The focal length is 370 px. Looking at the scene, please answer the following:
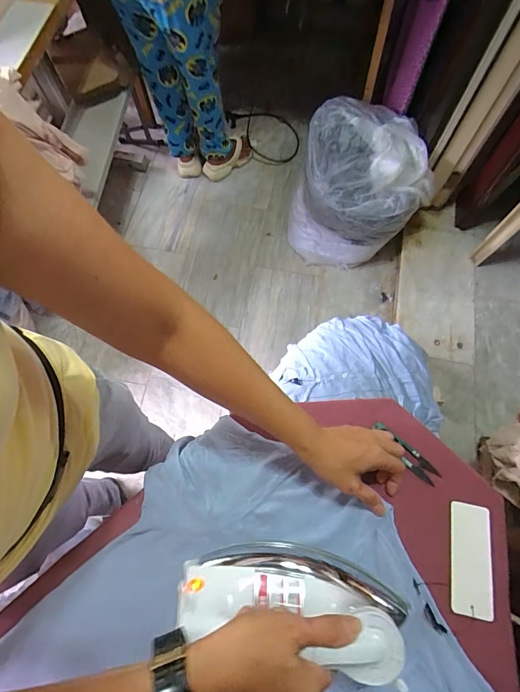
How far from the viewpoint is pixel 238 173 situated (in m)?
1.742

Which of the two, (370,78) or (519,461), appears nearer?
(519,461)

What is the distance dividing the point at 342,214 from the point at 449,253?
1.831 ft

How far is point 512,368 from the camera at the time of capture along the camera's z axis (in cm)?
136.0

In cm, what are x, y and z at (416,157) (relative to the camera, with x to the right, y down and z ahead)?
(57.1, -68.8, 133.7)

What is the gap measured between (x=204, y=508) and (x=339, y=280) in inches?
47.71

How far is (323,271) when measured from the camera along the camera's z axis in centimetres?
153.3

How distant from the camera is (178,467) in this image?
50.8cm

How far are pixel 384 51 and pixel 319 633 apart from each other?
1.954 meters

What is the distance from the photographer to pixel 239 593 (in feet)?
1.200

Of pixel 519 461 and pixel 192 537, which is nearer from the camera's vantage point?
pixel 192 537

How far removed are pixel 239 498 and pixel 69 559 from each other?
8.97 inches

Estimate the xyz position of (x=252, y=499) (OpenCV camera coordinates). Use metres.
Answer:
(-0.010, 0.202, 0.482)

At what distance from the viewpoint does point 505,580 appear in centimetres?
43.6

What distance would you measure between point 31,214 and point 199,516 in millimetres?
403

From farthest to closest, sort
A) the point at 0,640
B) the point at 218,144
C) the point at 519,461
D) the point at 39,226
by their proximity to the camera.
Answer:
1. the point at 218,144
2. the point at 519,461
3. the point at 0,640
4. the point at 39,226

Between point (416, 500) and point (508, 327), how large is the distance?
48.78 inches

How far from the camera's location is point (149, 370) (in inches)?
53.91

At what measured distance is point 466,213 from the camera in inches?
61.55

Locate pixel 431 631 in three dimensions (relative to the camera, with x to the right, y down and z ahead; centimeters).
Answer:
(19.3, 32.2, 41.3)

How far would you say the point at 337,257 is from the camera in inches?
59.40

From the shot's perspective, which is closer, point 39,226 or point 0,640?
point 39,226

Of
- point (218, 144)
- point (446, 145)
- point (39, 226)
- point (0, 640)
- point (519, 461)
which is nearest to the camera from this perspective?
point (39, 226)
